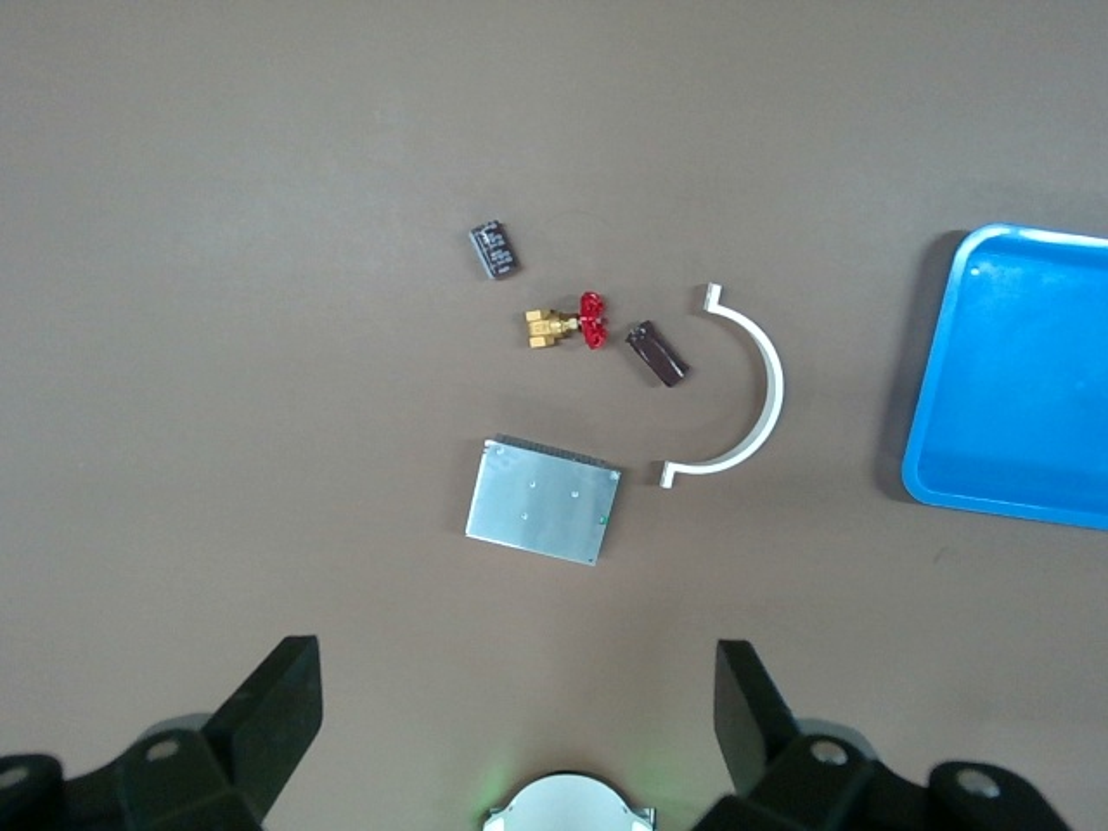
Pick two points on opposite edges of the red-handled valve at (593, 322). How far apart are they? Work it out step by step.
Actual size ~ 5.1 cm
Opposite edges: (591, 291), (595, 348)
Size in the image = sqrt((595 - 591)**2 + (348 - 291)**2) = 57 px
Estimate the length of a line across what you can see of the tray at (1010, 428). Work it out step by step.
Actual size ~ 26.4 cm
Opposite edges: (1002, 515), (1043, 230)
Size in the image = sqrt((1043 - 1002)**2 + (515 - 230)**2) = 288 px
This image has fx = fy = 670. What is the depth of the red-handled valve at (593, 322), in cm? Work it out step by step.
Depth = focal length * actual size / size in the image = 670 * 5.1 / 57 = 59.9 cm
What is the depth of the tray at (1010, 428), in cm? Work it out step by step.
Depth = focal length * actual size / size in the image = 670 * 26.4 / 288 = 61.4 cm
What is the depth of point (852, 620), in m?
0.700
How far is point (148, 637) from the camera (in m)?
0.720
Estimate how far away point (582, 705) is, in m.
0.725
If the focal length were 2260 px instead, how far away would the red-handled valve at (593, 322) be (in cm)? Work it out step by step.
Depth = focal length * actual size / size in the image = 2260 * 5.1 / 57 = 202.2 cm
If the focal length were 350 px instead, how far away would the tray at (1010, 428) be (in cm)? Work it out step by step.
Depth = focal length * actual size / size in the image = 350 * 26.4 / 288 = 32.1 cm
